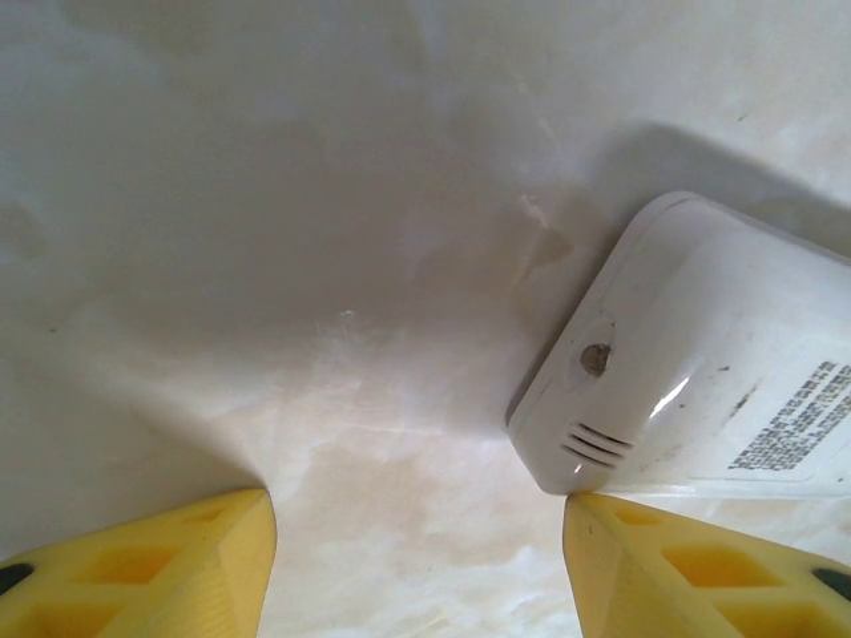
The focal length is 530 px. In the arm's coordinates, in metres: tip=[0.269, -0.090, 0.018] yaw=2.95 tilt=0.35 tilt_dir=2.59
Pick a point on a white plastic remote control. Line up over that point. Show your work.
White plastic remote control: pixel (705, 360)
Going straight down, the gripper lands at: (408, 482)
Error right in the image ≈ 0.039 m
Error up in the image ≈ 0.034 m
Image right, in the arm's axes = (cos(yaw), sin(yaw)) = (cos(2.95), sin(2.95)) = (-0.982, 0.190)
Image up, in the arm's axes = (-sin(yaw), cos(yaw)) = (-0.190, -0.982)
Move = error right × image right + error up × image up = 0.039 × (-0.982, 0.190) + 0.034 × (-0.190, -0.982) = (-0.045, -0.026) m
Goal = tip + move = (0.269, -0.090) + (-0.045, -0.026) = (0.224, -0.116) m
Distance to move = √((-0.045)² + (-0.026)²) = 0.052 m
Lined up before moving (within 0.02 m)? 0.052 ≥ 0.02, so no
